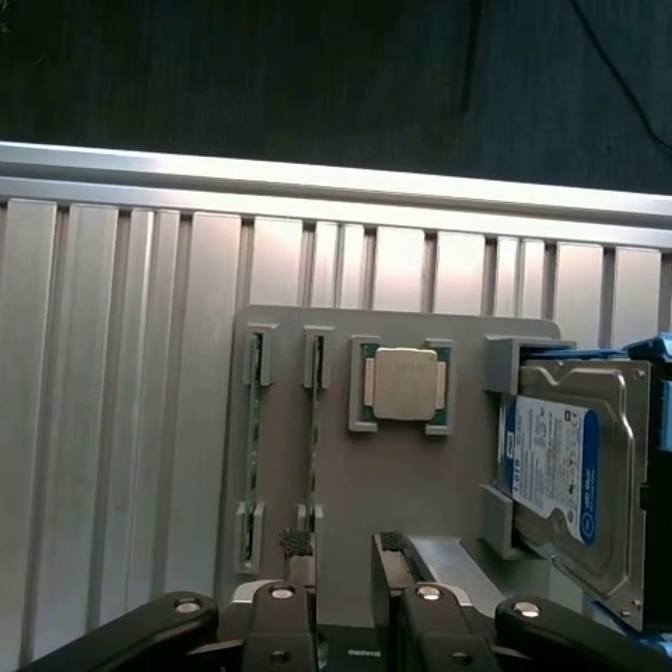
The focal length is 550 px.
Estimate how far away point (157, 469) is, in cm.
34.9
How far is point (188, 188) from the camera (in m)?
0.36
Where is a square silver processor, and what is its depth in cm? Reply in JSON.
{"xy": [403, 371], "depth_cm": 33.5}
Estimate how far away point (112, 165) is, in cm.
35.4
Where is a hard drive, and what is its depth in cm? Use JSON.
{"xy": [602, 500], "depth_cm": 22.7}
